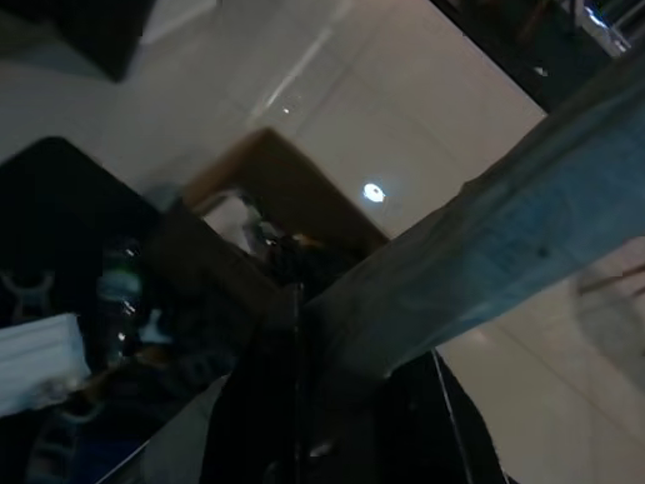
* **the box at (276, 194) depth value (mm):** 884
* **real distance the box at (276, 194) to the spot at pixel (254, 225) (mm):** 74
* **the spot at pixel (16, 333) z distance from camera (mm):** 541
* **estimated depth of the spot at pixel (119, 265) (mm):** 664
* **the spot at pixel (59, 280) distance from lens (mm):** 627
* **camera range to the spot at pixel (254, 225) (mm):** 853
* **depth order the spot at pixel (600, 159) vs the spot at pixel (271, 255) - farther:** spot at pixel (271, 255)
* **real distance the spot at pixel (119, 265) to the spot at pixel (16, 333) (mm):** 158
